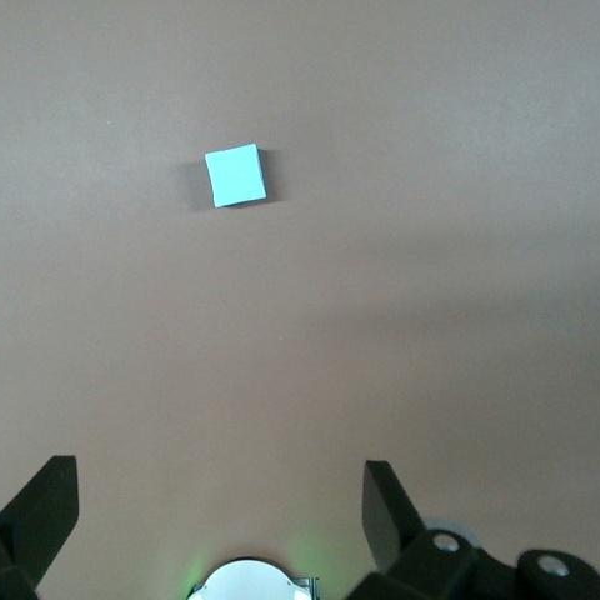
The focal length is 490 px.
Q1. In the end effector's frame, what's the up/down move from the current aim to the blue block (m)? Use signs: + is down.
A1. -0.181

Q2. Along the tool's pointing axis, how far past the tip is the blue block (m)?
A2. 0.399

